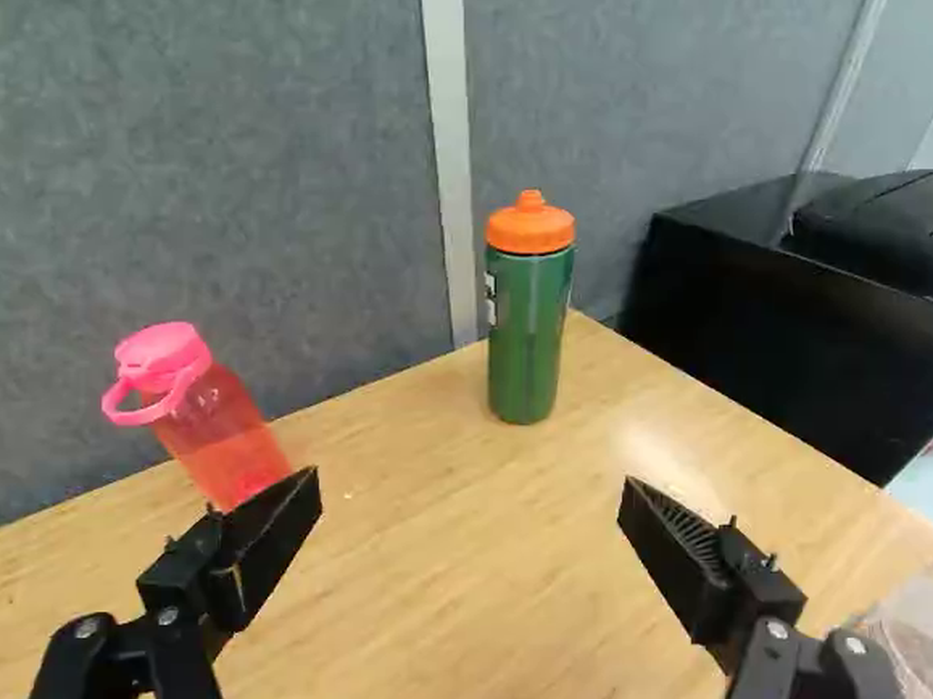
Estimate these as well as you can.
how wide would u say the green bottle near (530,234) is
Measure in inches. 2.7
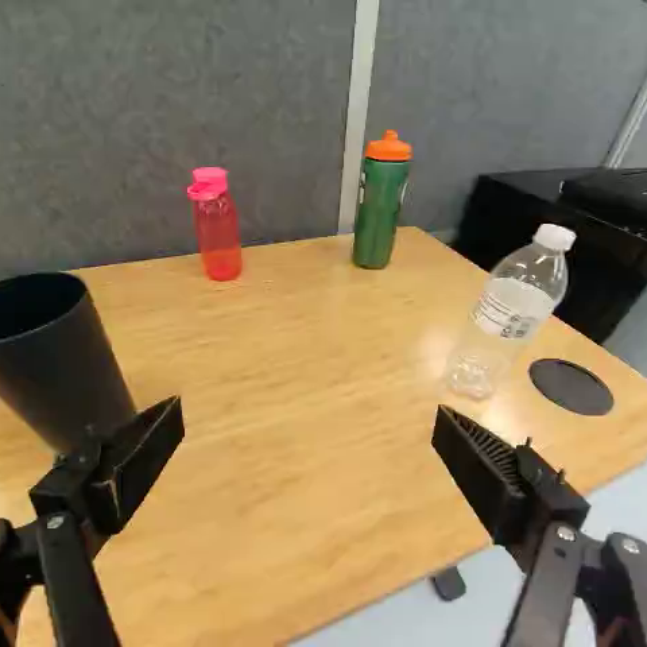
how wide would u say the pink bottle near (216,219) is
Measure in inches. 2.5
